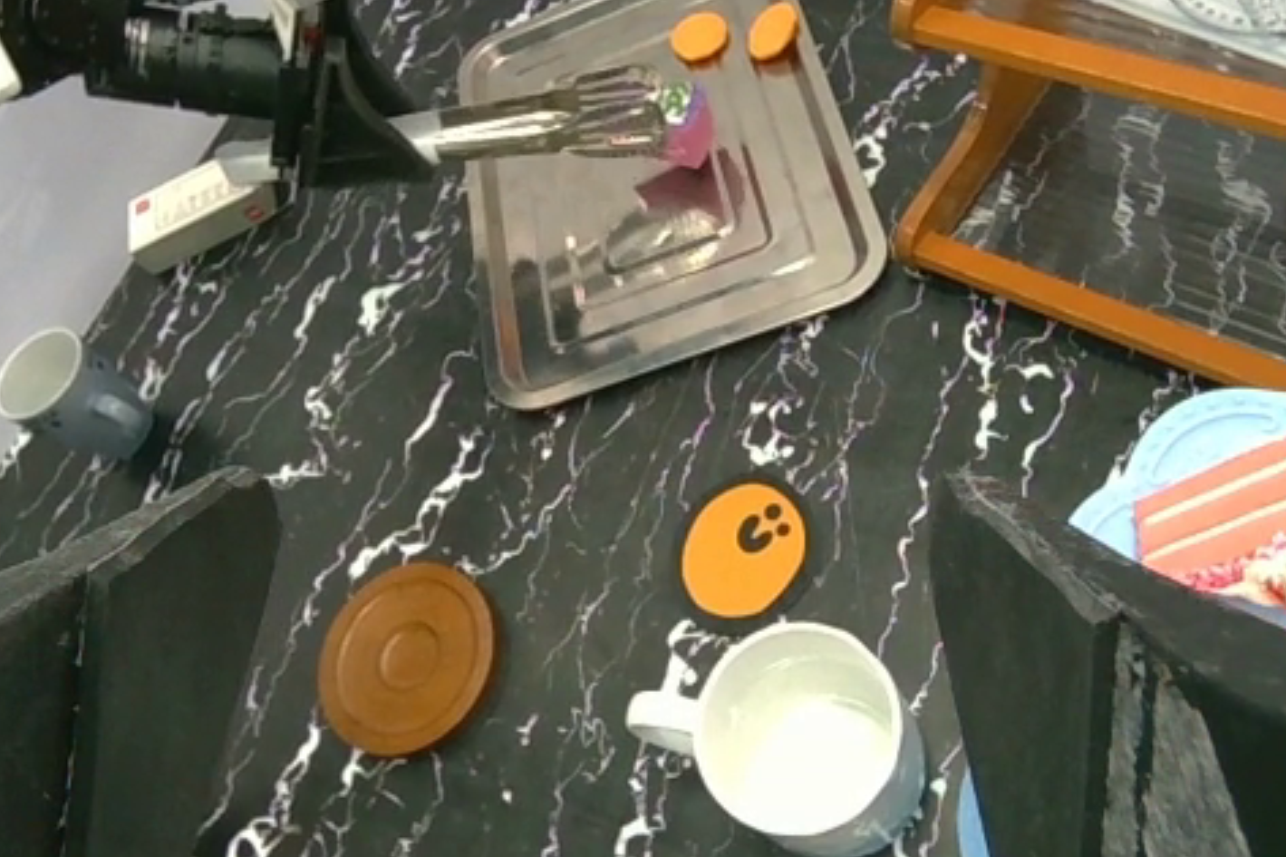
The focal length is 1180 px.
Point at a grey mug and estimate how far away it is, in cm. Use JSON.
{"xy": [63, 395], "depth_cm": 75.6}
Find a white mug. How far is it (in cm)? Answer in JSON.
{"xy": [800, 738], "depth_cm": 53.4}
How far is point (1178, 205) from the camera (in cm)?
64.9
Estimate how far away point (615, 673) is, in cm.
62.2
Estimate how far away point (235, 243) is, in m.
0.912
